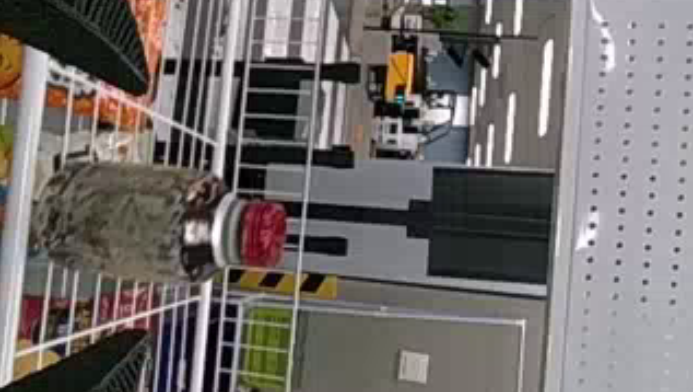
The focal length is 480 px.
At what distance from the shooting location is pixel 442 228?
1339mm

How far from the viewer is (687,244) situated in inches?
17.03

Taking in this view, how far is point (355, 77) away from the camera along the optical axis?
5.460ft

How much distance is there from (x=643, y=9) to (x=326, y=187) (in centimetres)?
179.2

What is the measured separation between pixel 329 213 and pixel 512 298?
1046mm

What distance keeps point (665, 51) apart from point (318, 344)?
1.881 metres

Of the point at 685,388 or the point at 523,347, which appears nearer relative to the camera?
the point at 685,388

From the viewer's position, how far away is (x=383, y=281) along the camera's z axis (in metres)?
2.131

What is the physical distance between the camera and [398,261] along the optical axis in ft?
7.070

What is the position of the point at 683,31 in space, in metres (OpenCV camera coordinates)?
(0.314, -0.153, 0.448)

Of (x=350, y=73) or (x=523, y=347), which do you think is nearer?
(x=350, y=73)

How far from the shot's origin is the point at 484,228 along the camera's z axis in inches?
52.34

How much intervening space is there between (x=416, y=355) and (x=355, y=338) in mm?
274

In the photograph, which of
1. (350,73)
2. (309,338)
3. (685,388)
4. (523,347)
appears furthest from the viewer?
(309,338)

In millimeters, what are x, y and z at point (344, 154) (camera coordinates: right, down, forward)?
(-9, -144, 1668)

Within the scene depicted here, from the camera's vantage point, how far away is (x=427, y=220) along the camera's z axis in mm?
1344

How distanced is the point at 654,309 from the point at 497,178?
1019 mm

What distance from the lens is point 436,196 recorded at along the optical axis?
143.3 cm

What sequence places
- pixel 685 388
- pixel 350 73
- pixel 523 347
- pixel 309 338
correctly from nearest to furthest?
1. pixel 685 388
2. pixel 350 73
3. pixel 523 347
4. pixel 309 338

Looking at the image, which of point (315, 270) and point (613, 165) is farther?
point (315, 270)

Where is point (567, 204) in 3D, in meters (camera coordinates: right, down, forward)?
(0.206, 0.008, 0.445)

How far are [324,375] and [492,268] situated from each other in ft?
3.458

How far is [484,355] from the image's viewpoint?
77.48 inches
